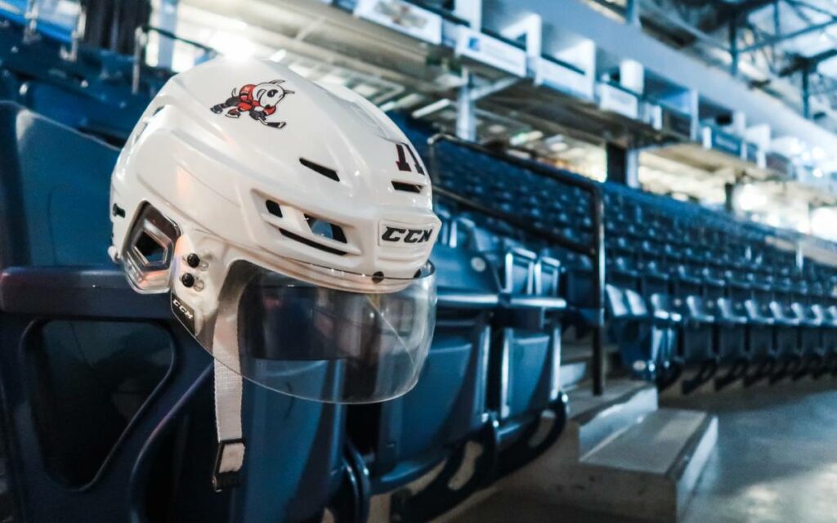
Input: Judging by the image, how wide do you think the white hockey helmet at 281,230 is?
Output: 23.4 cm
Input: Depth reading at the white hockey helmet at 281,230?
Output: 57.7 cm
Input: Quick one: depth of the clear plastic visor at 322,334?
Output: 59.5 cm
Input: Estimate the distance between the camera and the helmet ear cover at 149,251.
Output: 63.3 cm
